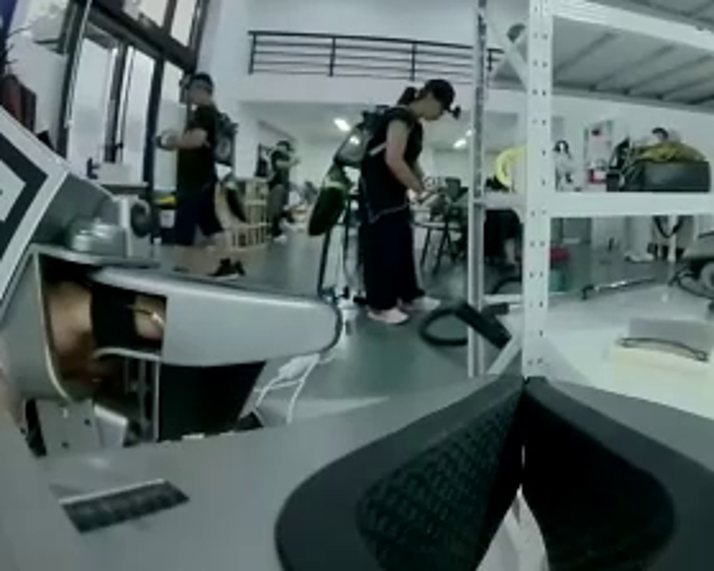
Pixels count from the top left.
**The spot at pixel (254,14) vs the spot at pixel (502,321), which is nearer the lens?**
The closer one is the spot at pixel (502,321).

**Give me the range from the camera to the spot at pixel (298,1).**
Looks like 5.96 metres.

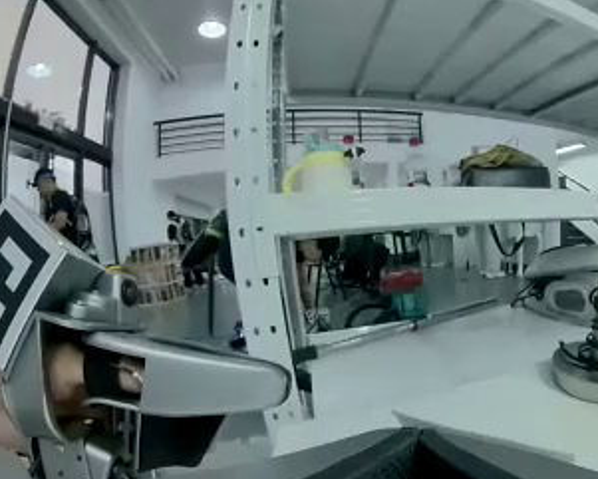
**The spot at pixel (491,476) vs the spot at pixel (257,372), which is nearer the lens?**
The closer one is the spot at pixel (491,476).

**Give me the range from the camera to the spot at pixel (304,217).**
Looks like 0.37 metres.

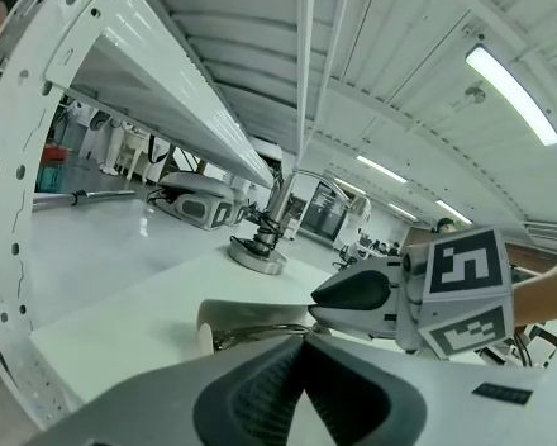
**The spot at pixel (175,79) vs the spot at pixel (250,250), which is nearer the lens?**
The closer one is the spot at pixel (175,79).

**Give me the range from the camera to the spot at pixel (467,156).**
Looks like 2.12 metres.

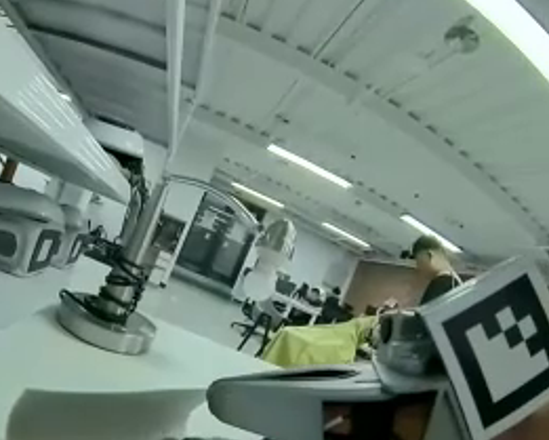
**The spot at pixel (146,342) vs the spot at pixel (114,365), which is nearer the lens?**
The closer one is the spot at pixel (114,365).

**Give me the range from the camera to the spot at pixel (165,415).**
Looks like 0.19 metres.

